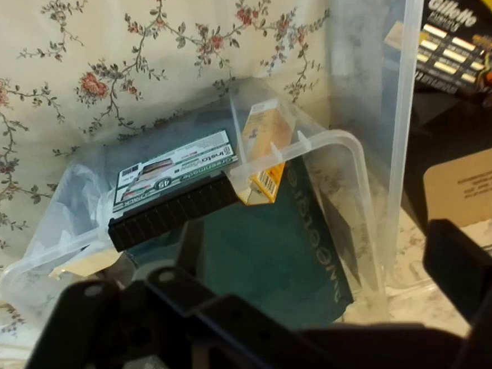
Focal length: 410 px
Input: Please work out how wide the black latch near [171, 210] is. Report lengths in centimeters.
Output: 3.4 centimeters
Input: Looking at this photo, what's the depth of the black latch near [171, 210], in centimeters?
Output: 38.6 centimeters
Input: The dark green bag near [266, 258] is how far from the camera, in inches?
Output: 20.6 inches
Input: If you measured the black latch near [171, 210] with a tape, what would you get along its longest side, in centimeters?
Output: 12.5 centimeters
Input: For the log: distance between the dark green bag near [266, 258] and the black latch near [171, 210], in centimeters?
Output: 18.3 centimeters
